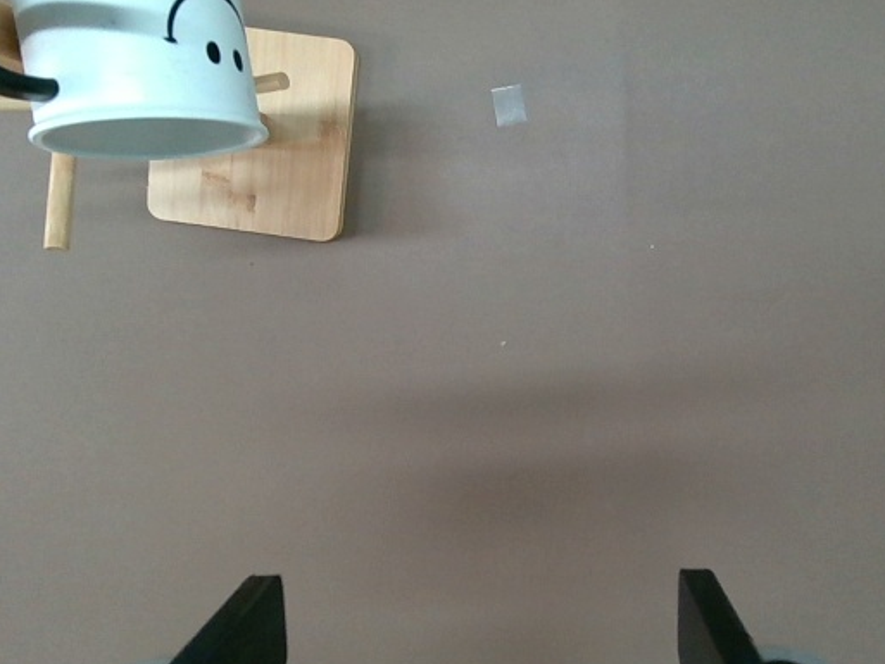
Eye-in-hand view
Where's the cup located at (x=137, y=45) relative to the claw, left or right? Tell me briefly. Left for the cup located at (x=137, y=45).
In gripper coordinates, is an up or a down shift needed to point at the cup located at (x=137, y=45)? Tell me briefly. It's up.
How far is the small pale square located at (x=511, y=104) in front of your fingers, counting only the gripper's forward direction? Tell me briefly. The small pale square located at (x=511, y=104): 394 millimeters.
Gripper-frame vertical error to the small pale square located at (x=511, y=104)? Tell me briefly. It's 215 millimeters up.
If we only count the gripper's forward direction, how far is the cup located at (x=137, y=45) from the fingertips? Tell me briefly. 114 millimeters in the pointing direction.
